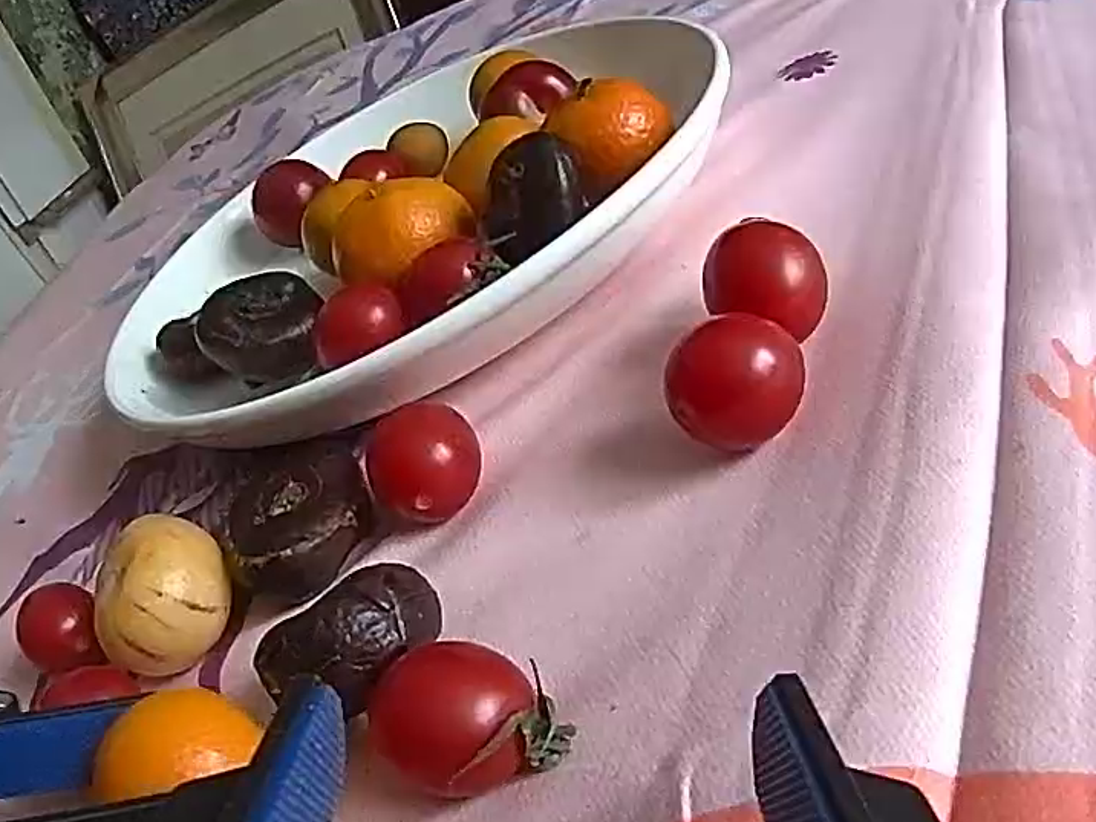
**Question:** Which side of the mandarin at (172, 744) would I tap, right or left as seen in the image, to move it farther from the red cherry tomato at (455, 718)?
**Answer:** Right

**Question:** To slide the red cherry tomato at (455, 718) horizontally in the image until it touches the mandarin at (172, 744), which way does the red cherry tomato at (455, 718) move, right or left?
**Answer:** Left

